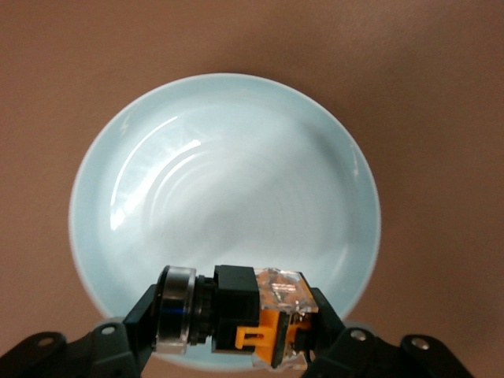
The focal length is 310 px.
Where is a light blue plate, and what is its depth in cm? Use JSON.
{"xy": [221, 168], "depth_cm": 19.0}
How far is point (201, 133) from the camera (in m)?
0.184
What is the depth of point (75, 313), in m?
0.213
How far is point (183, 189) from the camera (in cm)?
19.1
